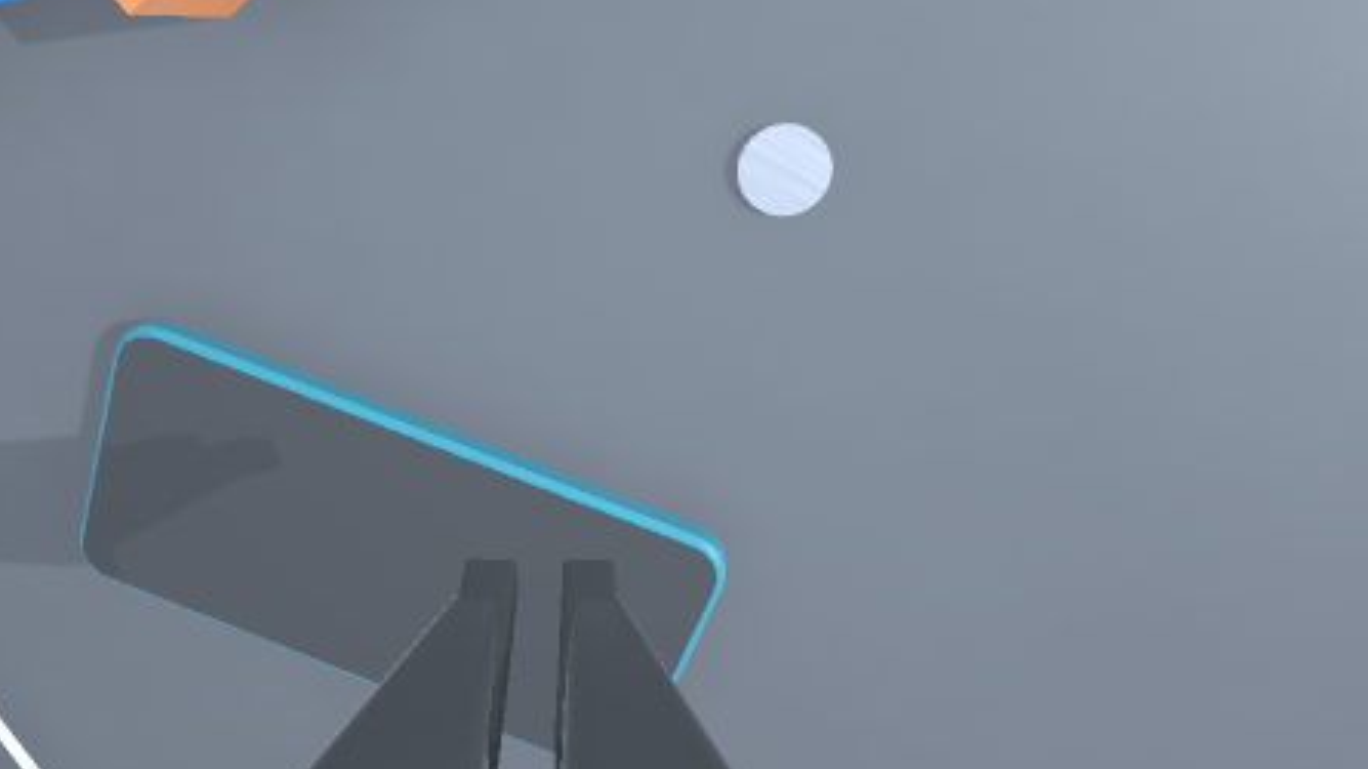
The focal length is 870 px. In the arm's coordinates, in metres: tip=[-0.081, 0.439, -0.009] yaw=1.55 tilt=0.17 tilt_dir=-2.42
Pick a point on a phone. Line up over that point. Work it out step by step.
Phone: pixel (358, 518)
Going straight down, the gripper lands at: (594, 396)
Error right in the image ≈ -0.055 m
Error up in the image ≈ -0.031 m
Image right, in the arm's axes = (cos(yaw), sin(yaw)) = (cos(1.55), sin(1.55)) = (0.021, 1.000)
Image up, in the arm's axes = (-sin(yaw), cos(yaw)) = (-1.000, 0.021)
Move = error right · image right + error up · image up = -0.055 · (0.021, 1.000) + (-0.031) · (-1.000, 0.021) = (0.030, -0.056) m
New position = tip + move = (-0.081, 0.439) + (0.030, -0.056) = (-0.051, 0.383) m
Distance to move = √(0.030² + (-0.056)²) = 0.064 m
Lined up to begin with (within 0.02 m)? 0.064 ≥ 0.02, so no
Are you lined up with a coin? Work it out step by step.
Coin: pixel (785, 170)
Going straight down, the gripper lands at: (594, 396)
Error right in the image ≈ 0.039 m
Error up in the image ≈ 0.053 m
Image right, in the arm's axes = (cos(yaw), sin(yaw)) = (cos(1.55), sin(1.55)) = (0.021, 1.000)
Image up, in the arm's axes = (-sin(yaw), cos(yaw)) = (-1.000, 0.021)
Move = error right · image right + error up · image up = 0.039 · (0.021, 1.000) + 0.053 · (-1.000, 0.021) = (-0.052, 0.040) m
New position = tip + move = (-0.081, 0.439) + (-0.052, 0.040) = (-0.133, 0.479) m
Distance to move = √((-0.052)² + 0.040²) = 0.066 m
Lined up (within 0.02 m)? 0.066 ≥ 0.02, so no
